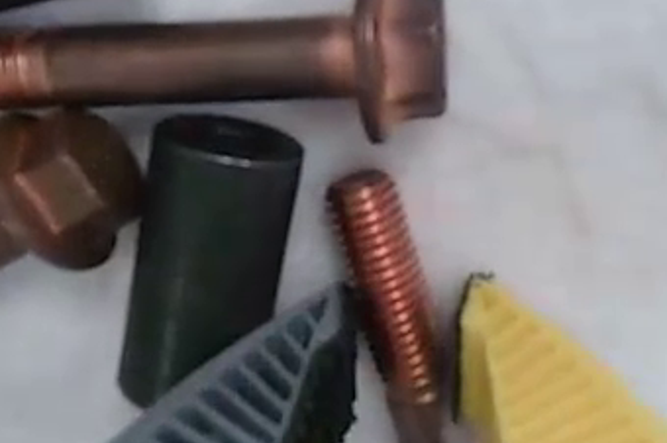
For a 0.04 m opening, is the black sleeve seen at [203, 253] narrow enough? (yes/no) Yes
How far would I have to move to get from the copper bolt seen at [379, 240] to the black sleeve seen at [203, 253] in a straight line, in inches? About 0.9 in, straight-line.
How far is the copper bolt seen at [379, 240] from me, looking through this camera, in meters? It's about 0.113 m away.
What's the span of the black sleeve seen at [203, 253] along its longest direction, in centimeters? 3.0 cm, roughly.
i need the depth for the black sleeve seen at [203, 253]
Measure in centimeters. 10.2 cm.
